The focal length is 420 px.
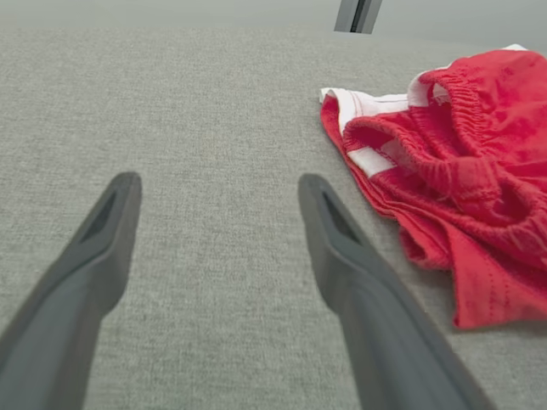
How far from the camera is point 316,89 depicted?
298 millimetres

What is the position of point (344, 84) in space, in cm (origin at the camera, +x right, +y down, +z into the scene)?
(5.2, -8.9, 30.9)

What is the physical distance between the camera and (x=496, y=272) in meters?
0.170

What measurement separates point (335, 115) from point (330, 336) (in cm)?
13.6

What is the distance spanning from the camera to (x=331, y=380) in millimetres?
160

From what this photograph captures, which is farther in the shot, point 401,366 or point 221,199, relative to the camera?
point 221,199

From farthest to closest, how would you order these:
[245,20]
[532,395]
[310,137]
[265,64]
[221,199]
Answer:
[245,20], [265,64], [310,137], [221,199], [532,395]

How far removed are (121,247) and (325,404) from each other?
0.104 m

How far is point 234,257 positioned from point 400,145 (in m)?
0.099

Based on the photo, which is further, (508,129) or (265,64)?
(265,64)

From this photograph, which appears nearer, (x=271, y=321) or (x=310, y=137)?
(x=271, y=321)

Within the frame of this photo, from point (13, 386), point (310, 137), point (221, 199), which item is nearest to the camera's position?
point (13, 386)

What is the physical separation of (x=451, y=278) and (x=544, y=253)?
4.0cm

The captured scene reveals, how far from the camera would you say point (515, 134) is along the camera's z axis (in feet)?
0.704

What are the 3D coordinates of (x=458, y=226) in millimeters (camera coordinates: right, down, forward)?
(76, 8, 182)

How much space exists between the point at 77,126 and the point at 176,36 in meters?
0.161

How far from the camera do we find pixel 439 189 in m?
0.190

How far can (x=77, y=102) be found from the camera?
0.827ft

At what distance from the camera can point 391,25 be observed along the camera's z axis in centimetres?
73.9

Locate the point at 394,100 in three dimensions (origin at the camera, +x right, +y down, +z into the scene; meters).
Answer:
(0.078, -0.068, 0.275)

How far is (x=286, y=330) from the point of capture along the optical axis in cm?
16.9

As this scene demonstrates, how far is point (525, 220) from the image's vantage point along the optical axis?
16.8 cm

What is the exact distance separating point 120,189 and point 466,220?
5.63 inches
